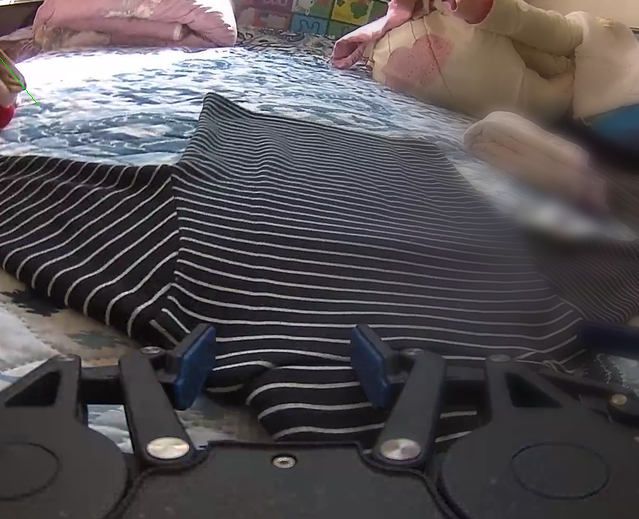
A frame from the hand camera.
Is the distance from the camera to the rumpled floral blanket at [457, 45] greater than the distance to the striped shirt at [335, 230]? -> yes
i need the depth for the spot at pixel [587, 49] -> 78.7 centimeters
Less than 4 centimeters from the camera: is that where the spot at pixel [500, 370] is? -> no
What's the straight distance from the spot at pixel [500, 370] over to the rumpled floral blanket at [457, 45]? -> 97.0 centimeters
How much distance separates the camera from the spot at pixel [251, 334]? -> 16.0 centimeters
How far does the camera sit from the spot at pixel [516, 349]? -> 19.0 centimeters
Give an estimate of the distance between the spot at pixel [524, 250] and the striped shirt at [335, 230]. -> 16.5 centimeters
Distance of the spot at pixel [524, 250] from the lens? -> 29.3 centimeters
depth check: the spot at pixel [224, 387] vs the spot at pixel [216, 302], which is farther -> the spot at pixel [216, 302]
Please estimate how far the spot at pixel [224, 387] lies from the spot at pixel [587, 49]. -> 120.1 centimeters
